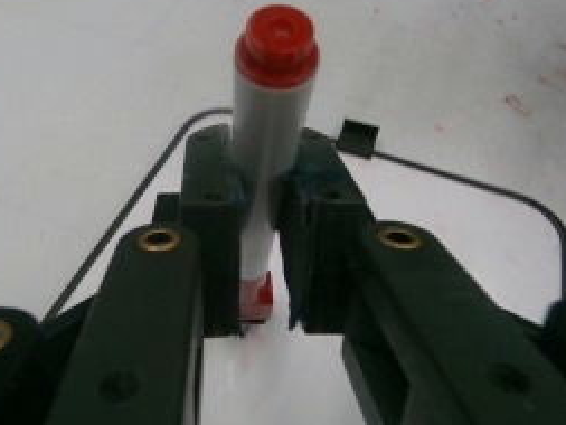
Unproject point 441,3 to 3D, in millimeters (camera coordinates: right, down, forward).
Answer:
(96, -128, 306)

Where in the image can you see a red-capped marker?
(271, 121)

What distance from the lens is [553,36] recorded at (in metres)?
0.292

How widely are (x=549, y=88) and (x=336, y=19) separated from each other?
0.117 meters

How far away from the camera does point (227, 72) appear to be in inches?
9.67

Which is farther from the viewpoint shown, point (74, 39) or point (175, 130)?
point (74, 39)

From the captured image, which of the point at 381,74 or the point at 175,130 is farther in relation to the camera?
the point at 381,74

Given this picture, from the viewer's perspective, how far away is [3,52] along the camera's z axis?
24.0 centimetres

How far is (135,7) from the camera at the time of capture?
27.7cm

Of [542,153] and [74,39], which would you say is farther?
[74,39]

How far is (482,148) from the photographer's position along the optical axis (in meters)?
0.228

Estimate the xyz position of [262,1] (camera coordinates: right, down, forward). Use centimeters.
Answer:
(-1.3, -12.8, 29.1)

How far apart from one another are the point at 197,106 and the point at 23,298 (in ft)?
0.382

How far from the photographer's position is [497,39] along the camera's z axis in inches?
11.26

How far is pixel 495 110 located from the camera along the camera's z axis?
0.246 metres

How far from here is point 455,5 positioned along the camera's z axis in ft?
0.998

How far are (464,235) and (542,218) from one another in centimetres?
3.5

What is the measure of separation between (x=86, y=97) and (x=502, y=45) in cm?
22.7
